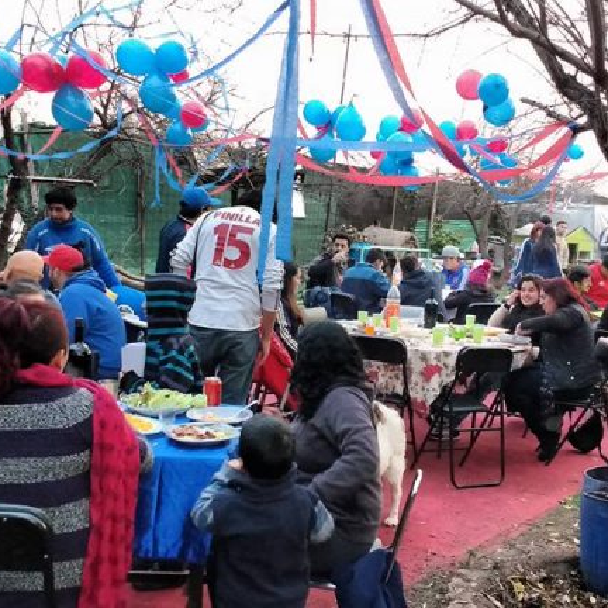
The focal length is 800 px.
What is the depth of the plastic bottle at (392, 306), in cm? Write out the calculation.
Opposite edges: (391, 286), (390, 326)
True span ≈ 32.6 cm
Span in pixels = √((391 - 390)² + (326 - 286)²) = 40 px
Depth = focal length · true span / span in pixels = 800 · 32.6 / 40 = 652.0 cm
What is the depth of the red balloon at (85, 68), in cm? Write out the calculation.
Opposite edges: (64, 75), (105, 75)
True span ≈ 27.9 cm
Span in pixels = 105 - 64 = 41 px
Depth = focal length · true span / span in pixels = 800 · 27.9 / 41 = 544.4 cm
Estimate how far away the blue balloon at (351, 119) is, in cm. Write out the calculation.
Opposite edges: (349, 102), (349, 141)
True span ≈ 36.6 cm
Span in pixels = 141 - 102 = 39 px
Depth = focal length · true span / span in pixels = 800 · 36.6 / 39 = 750.8 cm
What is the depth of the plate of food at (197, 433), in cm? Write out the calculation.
Opposite edges: (165, 433), (238, 433)
True span ≈ 26.5 cm
Span in pixels = 238 - 165 = 73 px
Depth = focal length · true span / span in pixels = 800 · 26.5 / 73 = 290.4 cm
